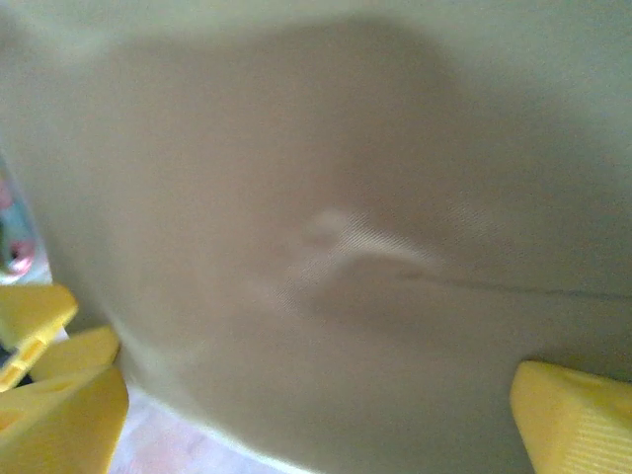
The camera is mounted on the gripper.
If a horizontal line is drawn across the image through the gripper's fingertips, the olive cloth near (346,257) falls above it.
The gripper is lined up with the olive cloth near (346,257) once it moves 0.9 centimeters right and 1.4 centimeters up.
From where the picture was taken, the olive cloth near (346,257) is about 12.1 centimeters away.
